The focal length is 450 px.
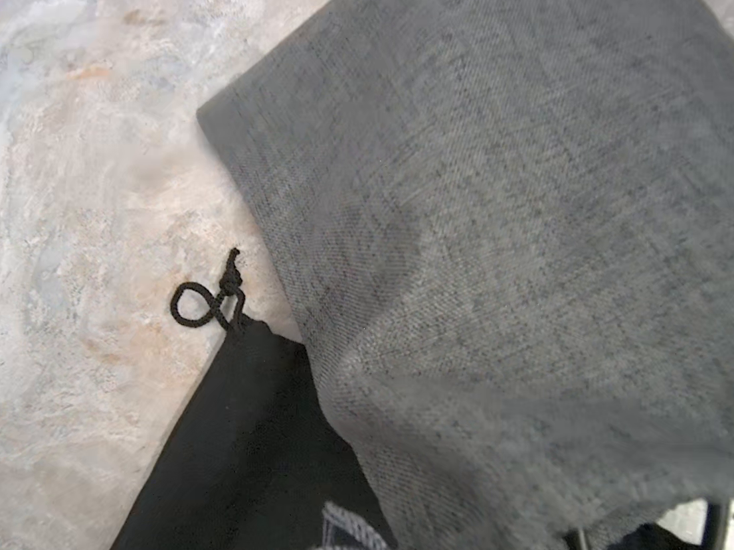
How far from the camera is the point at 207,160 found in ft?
0.756

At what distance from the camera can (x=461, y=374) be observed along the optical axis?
0.465 feet

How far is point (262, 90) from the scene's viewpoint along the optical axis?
223 millimetres

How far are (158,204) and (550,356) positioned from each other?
191 millimetres

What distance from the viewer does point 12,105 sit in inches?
9.93

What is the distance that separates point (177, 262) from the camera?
0.210 meters

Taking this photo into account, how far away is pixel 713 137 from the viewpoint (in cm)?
15.6

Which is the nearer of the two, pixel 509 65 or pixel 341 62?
pixel 509 65

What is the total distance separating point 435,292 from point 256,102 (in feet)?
0.448

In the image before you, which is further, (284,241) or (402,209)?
(284,241)

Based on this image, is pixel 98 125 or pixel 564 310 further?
pixel 98 125

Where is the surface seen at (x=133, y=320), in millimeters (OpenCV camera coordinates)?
(-113, 21, 200)

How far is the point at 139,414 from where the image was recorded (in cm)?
18.4

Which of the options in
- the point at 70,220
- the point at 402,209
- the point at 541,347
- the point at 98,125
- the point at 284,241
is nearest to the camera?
the point at 541,347

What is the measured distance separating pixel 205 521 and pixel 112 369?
8.1cm

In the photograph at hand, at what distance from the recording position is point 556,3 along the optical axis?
181mm

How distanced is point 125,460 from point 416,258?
0.484 feet

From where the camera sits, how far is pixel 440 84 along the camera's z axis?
0.172 m

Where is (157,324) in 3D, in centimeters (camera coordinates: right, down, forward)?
(-10.0, 2.2, 19.9)

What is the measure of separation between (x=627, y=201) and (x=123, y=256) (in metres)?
0.211

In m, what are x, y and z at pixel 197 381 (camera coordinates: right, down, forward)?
(-0.077, 0.045, 0.188)

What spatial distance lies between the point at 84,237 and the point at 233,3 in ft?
0.513

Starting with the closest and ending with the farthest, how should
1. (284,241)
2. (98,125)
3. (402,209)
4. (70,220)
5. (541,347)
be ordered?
(541,347) → (402,209) → (284,241) → (70,220) → (98,125)
